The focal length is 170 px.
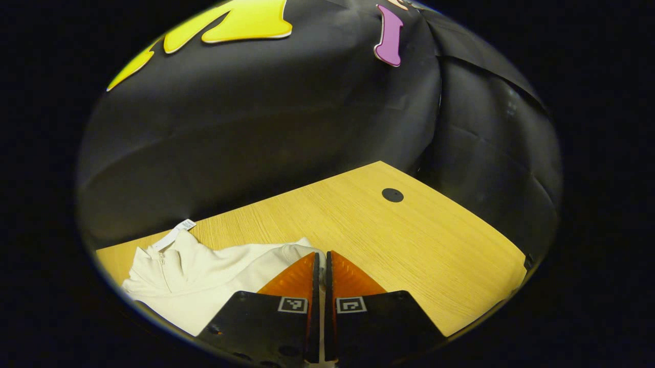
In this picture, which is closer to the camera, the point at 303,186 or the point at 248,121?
the point at 248,121

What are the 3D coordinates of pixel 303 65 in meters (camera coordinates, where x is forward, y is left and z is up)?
(0.194, 0.038, 0.228)

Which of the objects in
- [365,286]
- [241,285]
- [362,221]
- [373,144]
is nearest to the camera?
[365,286]

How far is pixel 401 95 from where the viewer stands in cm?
38.6

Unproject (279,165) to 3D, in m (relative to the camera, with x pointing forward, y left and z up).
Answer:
(0.290, 0.086, 0.046)

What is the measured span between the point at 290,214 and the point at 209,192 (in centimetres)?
15.4

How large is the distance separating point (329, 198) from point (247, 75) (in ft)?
0.947

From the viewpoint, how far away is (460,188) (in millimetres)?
511

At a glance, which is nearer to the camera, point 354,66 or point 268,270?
point 268,270

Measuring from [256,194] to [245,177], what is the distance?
0.049m

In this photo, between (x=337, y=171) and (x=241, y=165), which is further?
(x=337, y=171)

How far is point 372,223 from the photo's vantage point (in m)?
0.272

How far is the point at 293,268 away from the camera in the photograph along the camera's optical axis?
10.8 centimetres

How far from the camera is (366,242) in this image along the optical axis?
237 millimetres

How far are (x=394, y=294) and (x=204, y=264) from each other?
0.789 ft

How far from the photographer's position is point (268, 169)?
283 millimetres

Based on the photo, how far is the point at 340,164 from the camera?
0.401 metres

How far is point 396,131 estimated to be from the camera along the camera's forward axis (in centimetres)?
46.9

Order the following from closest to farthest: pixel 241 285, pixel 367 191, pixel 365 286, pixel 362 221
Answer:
pixel 365 286, pixel 241 285, pixel 362 221, pixel 367 191

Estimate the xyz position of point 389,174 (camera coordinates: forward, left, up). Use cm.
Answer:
(42.0, -17.2, 4.0)

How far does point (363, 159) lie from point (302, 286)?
0.423 metres

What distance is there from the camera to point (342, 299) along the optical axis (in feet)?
0.211

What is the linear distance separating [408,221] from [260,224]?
0.266m
